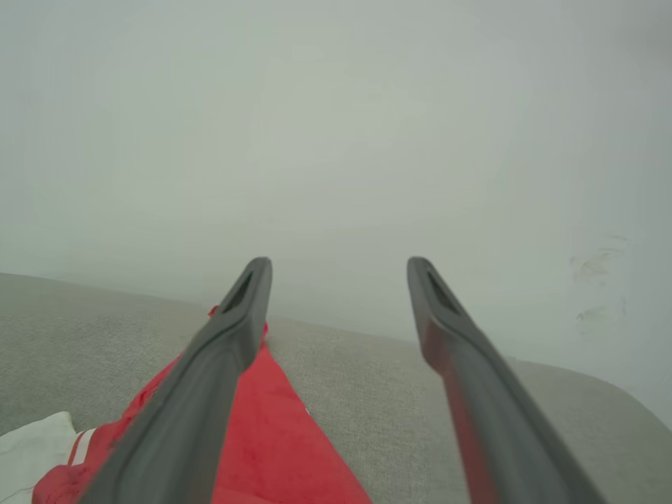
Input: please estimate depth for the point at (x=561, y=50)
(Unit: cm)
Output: 50.9 cm
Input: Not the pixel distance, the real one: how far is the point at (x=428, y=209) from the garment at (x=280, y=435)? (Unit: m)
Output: 0.446 m
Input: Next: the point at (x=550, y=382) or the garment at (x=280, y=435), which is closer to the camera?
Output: the garment at (x=280, y=435)
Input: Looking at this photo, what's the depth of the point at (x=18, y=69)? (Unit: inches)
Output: 25.4 in
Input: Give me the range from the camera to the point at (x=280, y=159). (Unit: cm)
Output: 61.9 cm
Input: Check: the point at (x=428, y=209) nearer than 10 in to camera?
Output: no
